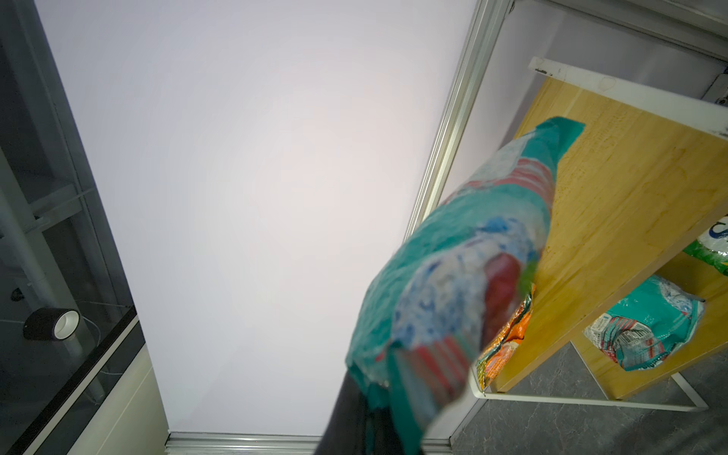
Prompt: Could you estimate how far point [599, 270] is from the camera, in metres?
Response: Approx. 0.198 m.

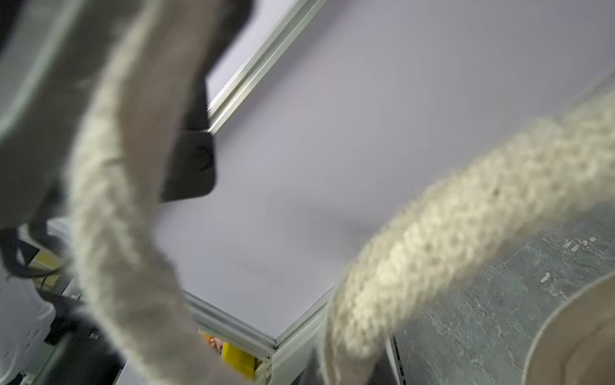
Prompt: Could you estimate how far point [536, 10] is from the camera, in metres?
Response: Approx. 0.499 m.

